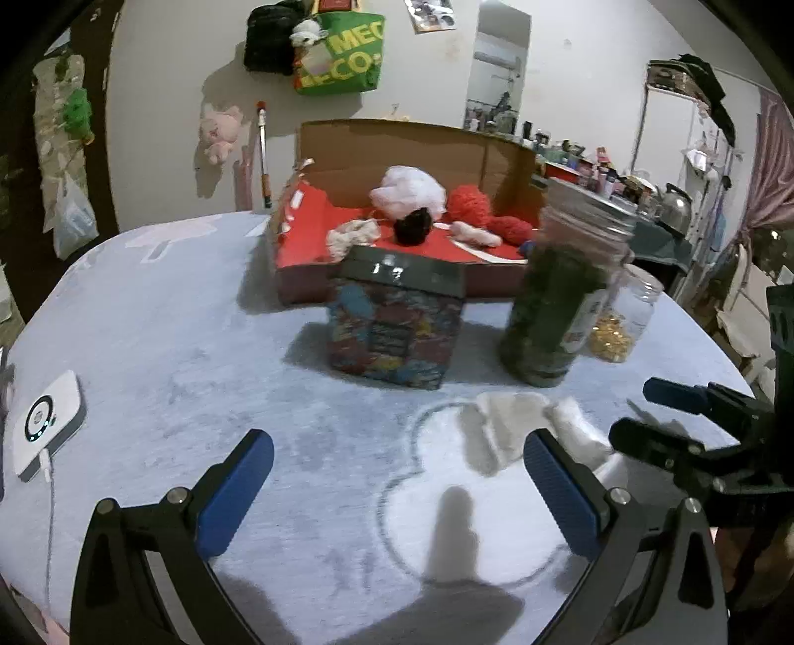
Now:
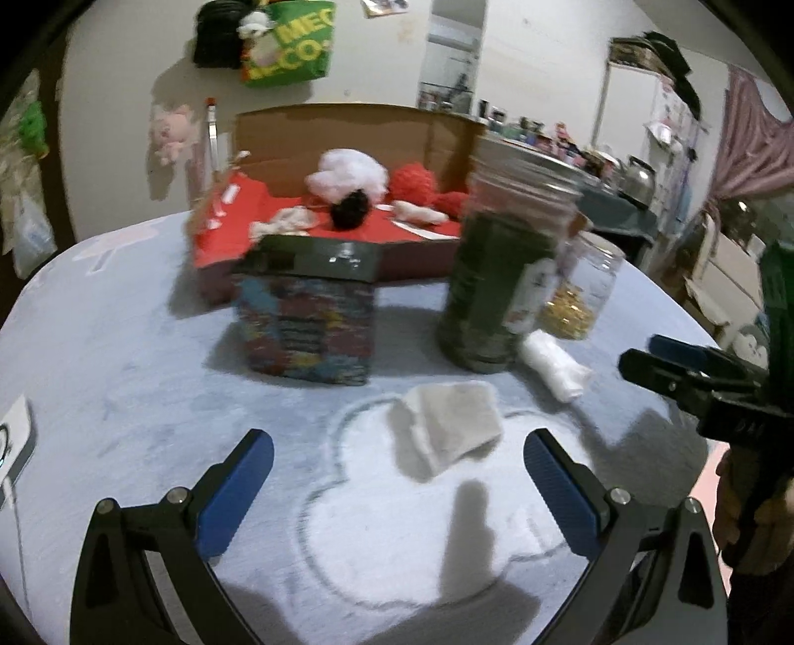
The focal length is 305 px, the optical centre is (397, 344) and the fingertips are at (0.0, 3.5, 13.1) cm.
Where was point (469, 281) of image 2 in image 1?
[535, 304]
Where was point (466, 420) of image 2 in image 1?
[527, 425]
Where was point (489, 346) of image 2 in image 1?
[546, 362]
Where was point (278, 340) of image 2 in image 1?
[366, 343]
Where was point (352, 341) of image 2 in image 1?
[436, 349]
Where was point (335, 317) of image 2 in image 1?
[425, 326]
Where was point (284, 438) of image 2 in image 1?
[365, 432]
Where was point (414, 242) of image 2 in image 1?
[480, 264]
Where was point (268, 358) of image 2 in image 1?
[351, 358]
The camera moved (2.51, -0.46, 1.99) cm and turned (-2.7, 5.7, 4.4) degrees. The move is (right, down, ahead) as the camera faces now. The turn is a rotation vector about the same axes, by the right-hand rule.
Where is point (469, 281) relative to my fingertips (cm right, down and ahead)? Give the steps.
Same point in image 1: (535, 304)
Lens distortion: too large to triangulate
Depth ≈ 15.2 cm
Right of the camera = (x − centre x) × depth / focal length = (469 − 397) × 15.2 / 305 = 3.6 cm
Down from the camera = (y − centre y) × depth / focal length = (281 − 344) × 15.2 / 305 = -3.1 cm
From the fingertips = (right, down, depth) − fingertips = (3.6, -3.1, 15.2) − (0.0, 3.5, 13.1) = (3.6, -6.6, 2.1) cm
Would closing now pinch that exact spot? no
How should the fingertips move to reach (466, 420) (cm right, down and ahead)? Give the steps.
Same point in image 1: (527, 425)
Lens distortion: too large to triangulate
Depth ≈ 13.7 cm
Right of the camera ≈ 3.2 cm
Down from the camera ≈ 3.6 cm
From the fingertips = (right, down, depth) − fingertips = (3.2, 3.6, 13.7) − (0.0, 3.5, 13.1) = (3.2, 0.1, 0.6) cm
Would closing now pinch that exact spot? maybe
